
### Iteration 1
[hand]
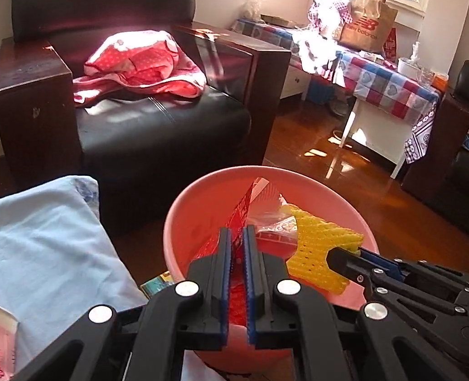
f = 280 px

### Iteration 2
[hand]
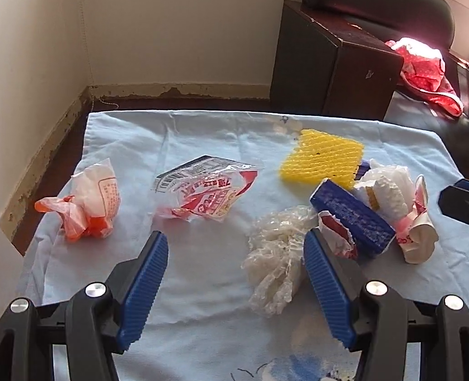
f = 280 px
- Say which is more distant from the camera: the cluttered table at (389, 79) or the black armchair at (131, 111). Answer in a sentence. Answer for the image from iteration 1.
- I think the cluttered table.

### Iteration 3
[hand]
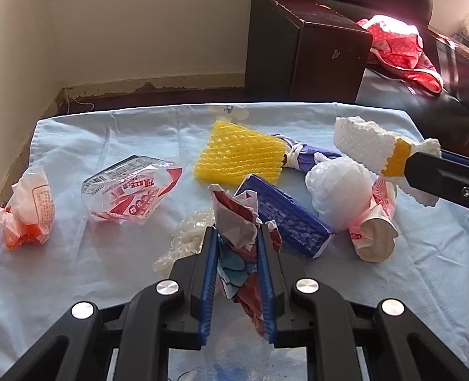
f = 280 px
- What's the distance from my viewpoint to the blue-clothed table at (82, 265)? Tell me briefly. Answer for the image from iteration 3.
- About 0.197 meters.
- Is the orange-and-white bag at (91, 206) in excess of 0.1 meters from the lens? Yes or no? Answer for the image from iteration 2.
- Yes
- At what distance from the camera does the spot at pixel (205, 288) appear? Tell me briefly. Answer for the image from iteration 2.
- Roughly 0.201 meters.
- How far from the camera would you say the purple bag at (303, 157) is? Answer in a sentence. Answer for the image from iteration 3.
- The depth is 0.268 meters.
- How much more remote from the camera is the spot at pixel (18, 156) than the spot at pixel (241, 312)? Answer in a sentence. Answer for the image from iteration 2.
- My estimate is 0.548 meters.
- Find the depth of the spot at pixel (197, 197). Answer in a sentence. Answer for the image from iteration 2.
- I'd say 0.231 meters.
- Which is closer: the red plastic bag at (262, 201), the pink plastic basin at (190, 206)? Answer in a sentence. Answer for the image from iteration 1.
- The red plastic bag is closest.
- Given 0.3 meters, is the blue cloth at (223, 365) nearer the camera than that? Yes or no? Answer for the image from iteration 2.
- Yes
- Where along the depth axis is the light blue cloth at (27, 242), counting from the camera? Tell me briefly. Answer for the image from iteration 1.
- Somewhere near 0.241 meters.
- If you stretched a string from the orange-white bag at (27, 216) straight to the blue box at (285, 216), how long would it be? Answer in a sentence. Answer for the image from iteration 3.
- I'd say 0.202 meters.
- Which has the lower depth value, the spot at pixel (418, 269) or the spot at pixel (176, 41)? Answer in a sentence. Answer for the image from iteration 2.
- It looks like the spot at pixel (418, 269) is nearer.
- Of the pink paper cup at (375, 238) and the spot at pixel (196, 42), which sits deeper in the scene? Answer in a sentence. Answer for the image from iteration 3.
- The spot at pixel (196, 42) is more distant.
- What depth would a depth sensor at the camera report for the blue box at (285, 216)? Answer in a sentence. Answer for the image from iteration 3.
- Its depth is about 0.187 meters.
